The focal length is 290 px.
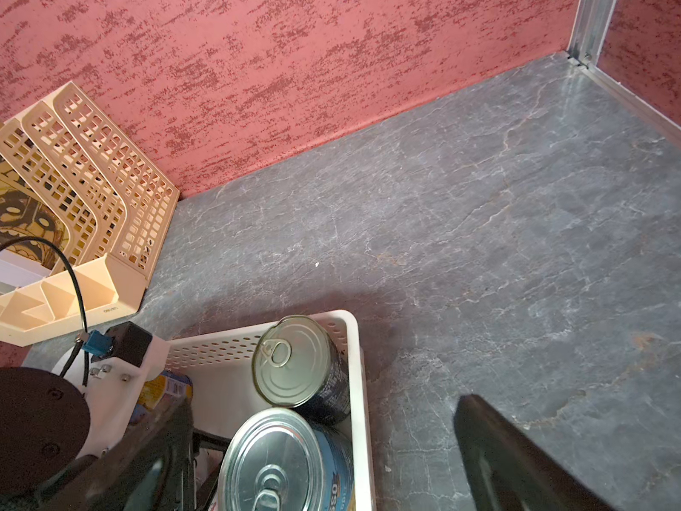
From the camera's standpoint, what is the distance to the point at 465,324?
328 millimetres

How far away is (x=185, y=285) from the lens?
50.6cm

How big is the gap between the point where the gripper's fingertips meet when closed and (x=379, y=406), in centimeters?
24.0

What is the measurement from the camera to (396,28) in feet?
1.60

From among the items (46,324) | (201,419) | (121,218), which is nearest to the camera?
(201,419)

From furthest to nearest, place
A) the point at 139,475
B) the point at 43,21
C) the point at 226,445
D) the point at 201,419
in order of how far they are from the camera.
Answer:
the point at 43,21
the point at 201,419
the point at 226,445
the point at 139,475

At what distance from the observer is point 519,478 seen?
0.239 feet

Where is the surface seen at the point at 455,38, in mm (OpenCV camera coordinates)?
(196, -352, 508)

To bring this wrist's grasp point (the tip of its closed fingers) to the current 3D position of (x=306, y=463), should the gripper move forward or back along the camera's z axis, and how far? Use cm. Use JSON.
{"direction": "forward", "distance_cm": 10.6}

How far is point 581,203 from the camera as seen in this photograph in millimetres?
359

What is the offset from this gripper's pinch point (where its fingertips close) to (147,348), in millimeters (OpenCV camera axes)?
(-163, 28, 145)

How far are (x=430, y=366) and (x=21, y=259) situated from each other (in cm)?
72.8

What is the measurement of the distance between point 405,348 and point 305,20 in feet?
1.62

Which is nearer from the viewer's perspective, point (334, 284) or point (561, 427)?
point (561, 427)

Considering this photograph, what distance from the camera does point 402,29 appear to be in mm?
489

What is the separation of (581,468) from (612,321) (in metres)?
0.13

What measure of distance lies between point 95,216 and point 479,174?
0.71 metres

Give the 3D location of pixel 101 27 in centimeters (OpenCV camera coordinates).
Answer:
(-39.4, -35.0, 43.3)

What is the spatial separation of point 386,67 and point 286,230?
13.23 inches

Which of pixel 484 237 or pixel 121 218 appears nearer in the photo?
pixel 484 237

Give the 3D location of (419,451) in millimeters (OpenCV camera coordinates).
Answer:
(72, 172, 280)

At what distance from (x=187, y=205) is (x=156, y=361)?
49.9 cm

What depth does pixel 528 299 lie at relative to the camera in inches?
12.67

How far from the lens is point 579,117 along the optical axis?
42.3cm

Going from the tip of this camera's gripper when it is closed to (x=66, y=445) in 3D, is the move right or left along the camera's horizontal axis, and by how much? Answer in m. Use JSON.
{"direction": "left", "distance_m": 0.119}

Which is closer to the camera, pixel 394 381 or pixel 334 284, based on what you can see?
pixel 394 381

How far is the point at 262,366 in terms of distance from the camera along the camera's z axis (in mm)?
253
